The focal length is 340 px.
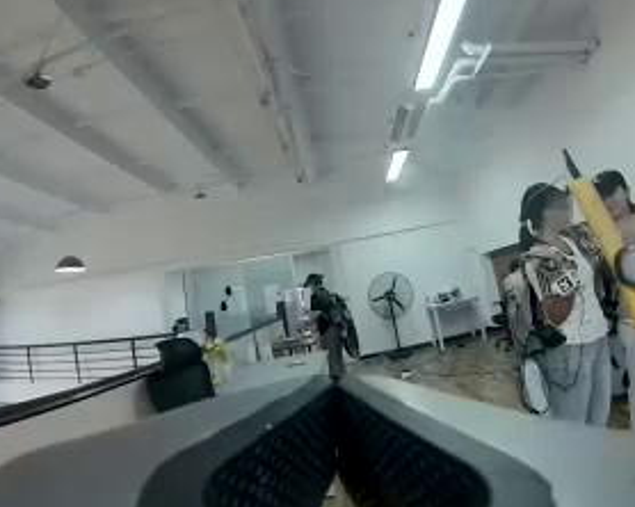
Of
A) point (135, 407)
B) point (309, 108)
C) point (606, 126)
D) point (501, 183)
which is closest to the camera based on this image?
point (135, 407)

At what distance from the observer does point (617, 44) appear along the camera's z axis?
6.502 feet

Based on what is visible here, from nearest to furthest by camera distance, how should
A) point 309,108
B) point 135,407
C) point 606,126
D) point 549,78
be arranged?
point 135,407
point 606,126
point 549,78
point 309,108

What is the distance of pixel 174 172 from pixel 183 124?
1.963 m

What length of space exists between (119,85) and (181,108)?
0.784 meters

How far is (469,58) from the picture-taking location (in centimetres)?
235.5

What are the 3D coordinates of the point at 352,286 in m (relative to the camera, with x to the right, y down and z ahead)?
(0.617, 0.590, 6.048)

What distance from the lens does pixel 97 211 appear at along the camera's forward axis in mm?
6054

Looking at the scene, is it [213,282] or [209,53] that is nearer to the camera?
[209,53]

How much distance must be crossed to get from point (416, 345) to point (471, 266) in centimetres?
176.7

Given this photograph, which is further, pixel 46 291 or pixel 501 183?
pixel 46 291

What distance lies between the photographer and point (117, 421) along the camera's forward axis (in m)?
1.398

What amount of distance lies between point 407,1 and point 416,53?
775 mm

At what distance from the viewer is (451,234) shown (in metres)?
6.047

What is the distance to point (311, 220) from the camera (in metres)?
6.199

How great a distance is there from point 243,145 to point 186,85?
1698mm

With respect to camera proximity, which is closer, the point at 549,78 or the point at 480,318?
the point at 549,78

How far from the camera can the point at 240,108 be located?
13.508 ft

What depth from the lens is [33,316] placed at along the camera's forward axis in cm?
613.6

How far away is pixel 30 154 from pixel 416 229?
640.0cm

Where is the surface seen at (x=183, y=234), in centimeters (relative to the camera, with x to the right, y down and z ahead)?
(-249.3, -33.5, 625.0)

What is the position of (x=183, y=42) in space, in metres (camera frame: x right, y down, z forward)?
(-1.302, -1.973, 2.820)

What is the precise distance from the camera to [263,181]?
626.6 cm
